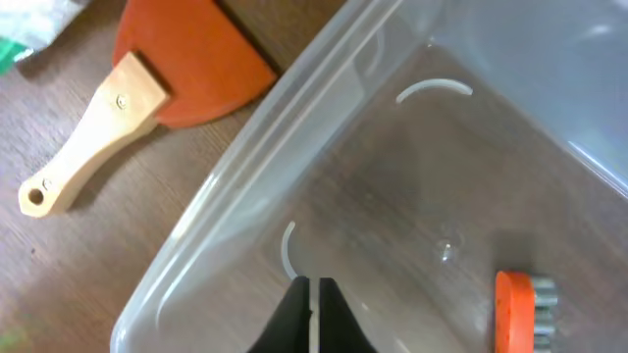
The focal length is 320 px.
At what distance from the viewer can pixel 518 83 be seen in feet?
0.538

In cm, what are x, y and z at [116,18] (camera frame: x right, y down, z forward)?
(-12.1, -9.8, 19.6)

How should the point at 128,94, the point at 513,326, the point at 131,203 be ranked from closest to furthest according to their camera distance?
1. the point at 513,326
2. the point at 128,94
3. the point at 131,203

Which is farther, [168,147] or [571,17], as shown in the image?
[168,147]

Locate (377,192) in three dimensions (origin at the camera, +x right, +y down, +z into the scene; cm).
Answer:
(3.8, 1.0, 18.2)

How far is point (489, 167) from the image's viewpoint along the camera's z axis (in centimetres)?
17.1

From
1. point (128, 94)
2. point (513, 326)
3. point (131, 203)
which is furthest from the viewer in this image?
point (131, 203)

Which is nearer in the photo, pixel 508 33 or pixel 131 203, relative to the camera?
pixel 508 33

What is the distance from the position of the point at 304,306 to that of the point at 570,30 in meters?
0.186

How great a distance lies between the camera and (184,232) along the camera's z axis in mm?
203

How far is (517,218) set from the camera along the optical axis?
0.171 meters

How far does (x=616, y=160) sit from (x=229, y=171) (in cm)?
20.8

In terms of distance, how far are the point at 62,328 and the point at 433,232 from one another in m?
0.265

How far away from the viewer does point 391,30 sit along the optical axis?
17.1cm

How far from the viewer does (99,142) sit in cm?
18.9

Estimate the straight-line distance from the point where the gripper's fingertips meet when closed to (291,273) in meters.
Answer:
0.104

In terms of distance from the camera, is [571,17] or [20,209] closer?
[571,17]

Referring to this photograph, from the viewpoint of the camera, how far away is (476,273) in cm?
17.7

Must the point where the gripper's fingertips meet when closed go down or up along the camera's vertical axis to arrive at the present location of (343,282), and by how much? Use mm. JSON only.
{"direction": "down", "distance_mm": 30}

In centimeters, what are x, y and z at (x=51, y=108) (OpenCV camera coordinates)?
(-17.3, -4.5, 21.0)

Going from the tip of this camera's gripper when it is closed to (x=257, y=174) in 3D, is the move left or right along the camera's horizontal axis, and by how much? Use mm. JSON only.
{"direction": "left", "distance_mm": 32}

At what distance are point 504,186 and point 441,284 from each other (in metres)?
0.065

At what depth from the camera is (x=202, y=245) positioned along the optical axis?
20.2cm

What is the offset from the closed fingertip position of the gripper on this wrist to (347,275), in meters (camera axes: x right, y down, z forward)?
(0.022, 0.025, 0.094)

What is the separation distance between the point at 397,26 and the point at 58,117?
22.2 centimetres

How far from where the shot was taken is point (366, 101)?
0.582ft

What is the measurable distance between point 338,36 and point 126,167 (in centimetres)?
15.6
